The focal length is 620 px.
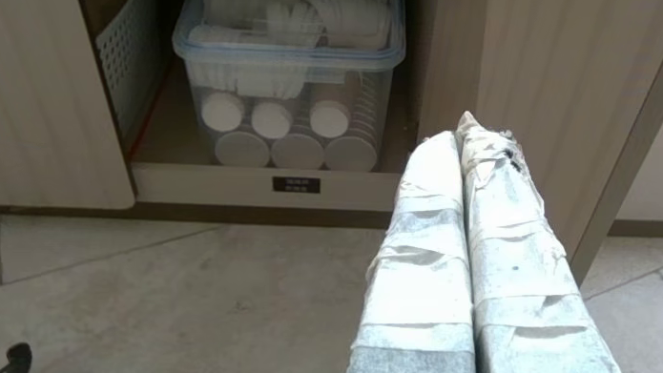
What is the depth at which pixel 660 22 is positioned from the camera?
0.853 feet

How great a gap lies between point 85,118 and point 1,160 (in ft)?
0.51

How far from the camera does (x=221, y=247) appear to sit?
3.151ft

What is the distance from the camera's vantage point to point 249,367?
32.23 inches

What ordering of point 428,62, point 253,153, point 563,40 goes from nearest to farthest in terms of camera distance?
point 563,40 → point 428,62 → point 253,153

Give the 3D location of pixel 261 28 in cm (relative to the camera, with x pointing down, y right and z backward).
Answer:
(-21.8, -9.3, -86.3)

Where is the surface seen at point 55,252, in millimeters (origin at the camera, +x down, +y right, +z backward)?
(96, -398, -955)

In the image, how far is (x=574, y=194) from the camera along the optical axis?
35.9cm

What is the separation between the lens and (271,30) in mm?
863

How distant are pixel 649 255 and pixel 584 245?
2.158 ft

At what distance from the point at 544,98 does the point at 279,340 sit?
1.834 feet

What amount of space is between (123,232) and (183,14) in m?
0.35

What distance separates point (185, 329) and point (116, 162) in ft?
0.80

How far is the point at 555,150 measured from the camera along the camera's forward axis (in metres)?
0.39

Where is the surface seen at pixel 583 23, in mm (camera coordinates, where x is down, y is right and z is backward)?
(-94, 144, -337)

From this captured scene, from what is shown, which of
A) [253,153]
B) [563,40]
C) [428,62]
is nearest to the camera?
[563,40]

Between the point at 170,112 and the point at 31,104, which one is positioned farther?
the point at 170,112

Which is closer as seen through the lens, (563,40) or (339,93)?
(563,40)

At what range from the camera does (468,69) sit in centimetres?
57.9

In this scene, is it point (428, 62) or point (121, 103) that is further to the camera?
point (121, 103)

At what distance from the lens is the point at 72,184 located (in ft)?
3.01

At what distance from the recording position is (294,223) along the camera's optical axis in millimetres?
991

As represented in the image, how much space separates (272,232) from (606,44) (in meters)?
0.73
